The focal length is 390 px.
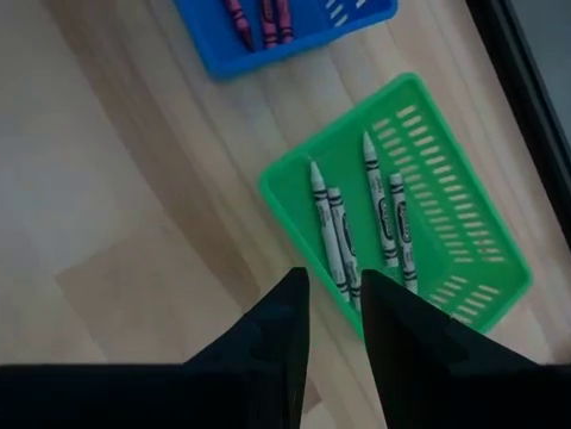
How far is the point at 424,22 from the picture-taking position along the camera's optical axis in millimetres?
286

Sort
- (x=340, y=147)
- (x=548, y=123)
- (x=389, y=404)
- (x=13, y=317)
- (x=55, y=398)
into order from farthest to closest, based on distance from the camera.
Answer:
(x=548, y=123) → (x=340, y=147) → (x=13, y=317) → (x=389, y=404) → (x=55, y=398)

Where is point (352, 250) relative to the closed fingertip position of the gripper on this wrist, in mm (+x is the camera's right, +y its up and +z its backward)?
(29, -4, -141)

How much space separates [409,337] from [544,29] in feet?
5.00

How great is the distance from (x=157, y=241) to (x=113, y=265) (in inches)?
1.04

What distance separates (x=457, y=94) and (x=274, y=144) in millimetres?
154

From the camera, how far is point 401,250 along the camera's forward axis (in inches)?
10.31

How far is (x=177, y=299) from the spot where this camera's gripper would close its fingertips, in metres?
0.14

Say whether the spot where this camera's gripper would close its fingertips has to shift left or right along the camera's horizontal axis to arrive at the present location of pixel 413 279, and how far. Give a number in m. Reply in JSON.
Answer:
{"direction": "right", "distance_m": 0.073}

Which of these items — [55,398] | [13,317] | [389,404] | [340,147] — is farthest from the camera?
[340,147]

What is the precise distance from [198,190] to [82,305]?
8.8 centimetres

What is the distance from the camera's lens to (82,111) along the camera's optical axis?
21.6 centimetres

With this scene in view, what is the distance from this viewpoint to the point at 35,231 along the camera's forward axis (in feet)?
0.68

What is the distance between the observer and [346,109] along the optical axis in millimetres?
264

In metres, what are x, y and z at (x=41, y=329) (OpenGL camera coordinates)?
(-0.128, -0.060, -0.206)

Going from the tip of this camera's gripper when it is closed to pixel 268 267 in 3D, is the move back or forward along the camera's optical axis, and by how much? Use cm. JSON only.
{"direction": "forward", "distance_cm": 13.5}

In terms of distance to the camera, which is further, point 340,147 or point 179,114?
point 340,147

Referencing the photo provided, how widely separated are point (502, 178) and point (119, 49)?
288mm

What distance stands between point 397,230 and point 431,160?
0.05m

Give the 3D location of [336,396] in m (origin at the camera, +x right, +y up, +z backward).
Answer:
(0.034, -0.120, -0.254)

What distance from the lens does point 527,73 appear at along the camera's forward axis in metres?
0.29

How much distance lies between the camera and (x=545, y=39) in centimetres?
120.3

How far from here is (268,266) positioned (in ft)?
0.80

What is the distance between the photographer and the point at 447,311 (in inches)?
9.87

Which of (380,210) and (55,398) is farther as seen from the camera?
(380,210)

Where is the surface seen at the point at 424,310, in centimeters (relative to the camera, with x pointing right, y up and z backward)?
(2.8, -1.9, -7.7)
